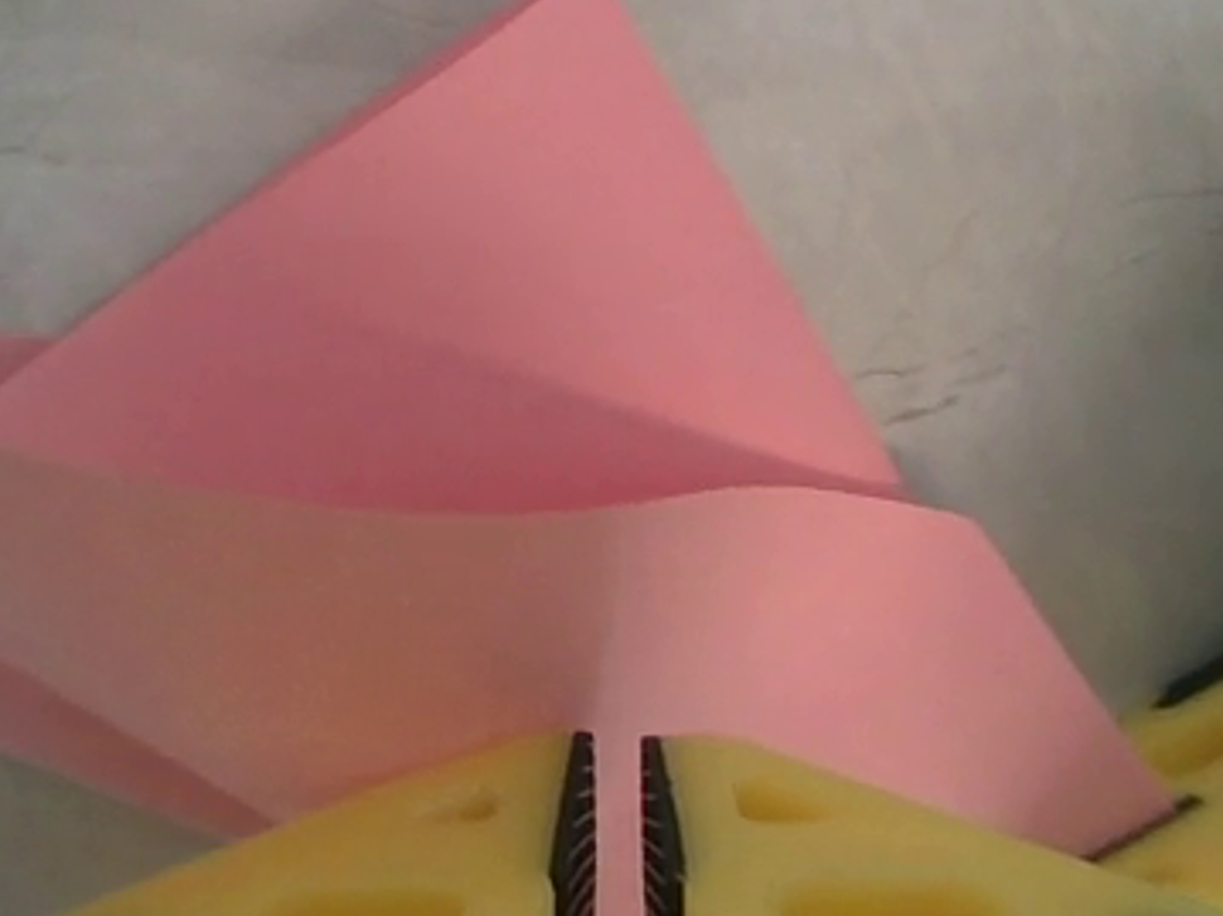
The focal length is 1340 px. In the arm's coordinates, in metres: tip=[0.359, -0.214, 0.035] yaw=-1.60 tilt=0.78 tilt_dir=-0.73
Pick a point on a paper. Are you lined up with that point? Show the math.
Paper: at (492, 498)
Going straight down, the gripper lands at: (506, 757)
Error right in the picture ≈ -0.005 m
Error up in the picture ≈ 0.021 m
Picture right, in the arm's axes = (cos(yaw), sin(yaw)) = (cos(-1.60), sin(-1.60)) = (-0.029, -1.000)
Picture up, in the arm's axes = (-sin(yaw), cos(yaw)) = (1.000, -0.029)
Move = error right · picture right + error up · picture up = -0.005 · (-0.029, -1.000) + 0.021 · (1.000, -0.029) = (0.021, 0.004) m
Target = tip + move = (0.359, -0.214) + (0.021, 0.004) = (0.380, -0.210) m
Length of the move = √(0.021² + 0.004²) = 0.021 m
Lined up (within 0.02 m)? 0.021 ≥ 0.02, so no
